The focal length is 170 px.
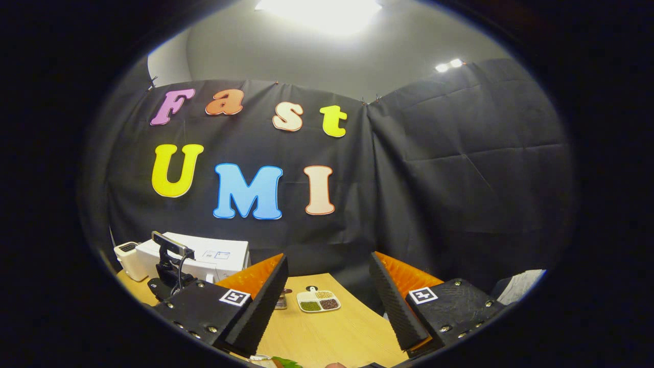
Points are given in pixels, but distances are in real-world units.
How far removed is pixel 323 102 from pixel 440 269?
4.384ft

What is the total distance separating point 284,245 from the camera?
30.47 inches

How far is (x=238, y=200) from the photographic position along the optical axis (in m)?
0.717

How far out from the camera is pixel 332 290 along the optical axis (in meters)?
0.605

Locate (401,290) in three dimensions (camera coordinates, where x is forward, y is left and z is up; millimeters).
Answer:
(79, -48, -76)

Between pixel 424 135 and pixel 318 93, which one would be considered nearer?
pixel 424 135

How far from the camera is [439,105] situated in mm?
604

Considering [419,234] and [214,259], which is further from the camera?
[419,234]

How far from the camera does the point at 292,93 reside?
36.15 inches

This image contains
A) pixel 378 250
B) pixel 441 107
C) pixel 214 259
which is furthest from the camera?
pixel 378 250

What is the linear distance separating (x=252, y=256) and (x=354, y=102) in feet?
4.391

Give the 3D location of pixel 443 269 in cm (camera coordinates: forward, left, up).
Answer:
(54.6, -55.6, -44.4)

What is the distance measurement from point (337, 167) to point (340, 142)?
7.55 inches

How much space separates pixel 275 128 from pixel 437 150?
33.97 inches

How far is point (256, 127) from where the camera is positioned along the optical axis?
0.790 metres

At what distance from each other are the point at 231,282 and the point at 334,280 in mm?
772

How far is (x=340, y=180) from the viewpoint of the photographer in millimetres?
947

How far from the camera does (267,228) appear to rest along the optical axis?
0.757m

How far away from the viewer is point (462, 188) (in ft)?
1.741

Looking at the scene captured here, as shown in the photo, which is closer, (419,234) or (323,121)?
(419,234)

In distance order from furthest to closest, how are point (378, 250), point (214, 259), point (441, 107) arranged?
point (378, 250) → point (441, 107) → point (214, 259)

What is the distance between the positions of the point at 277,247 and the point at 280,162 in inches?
19.96

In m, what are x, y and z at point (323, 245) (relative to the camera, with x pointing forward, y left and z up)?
(0.851, 0.026, -0.363)
